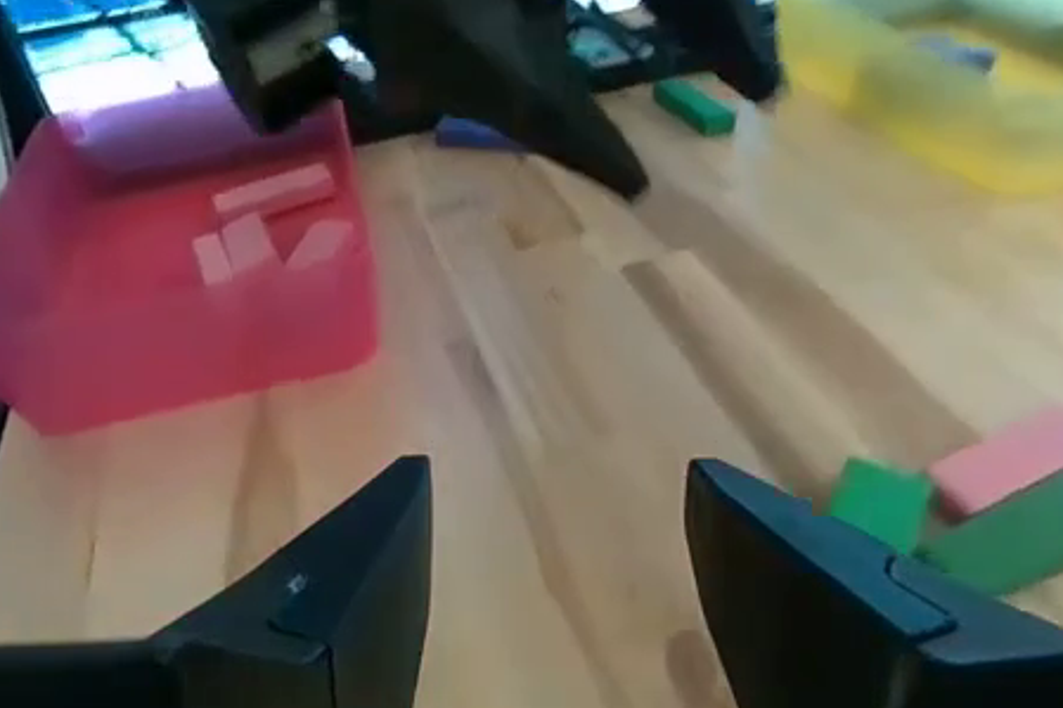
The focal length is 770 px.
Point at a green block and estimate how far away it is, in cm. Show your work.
Location: (1045, 531)
Edge pixels: (1008, 497), (1047, 576)
Span in the image = sqrt((1047 - 1008)^2 + (576 - 497)^2) = 88 px
Actual span ≈ 2.8 cm
Distance = focal length * actual span / span in the image = 770 * 2.8 / 88 = 24.5 cm
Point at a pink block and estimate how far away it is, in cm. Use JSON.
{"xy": [1049, 441], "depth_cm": 28.6}
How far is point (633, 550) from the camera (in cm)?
28.3
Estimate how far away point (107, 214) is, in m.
0.512
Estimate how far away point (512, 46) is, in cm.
18.2
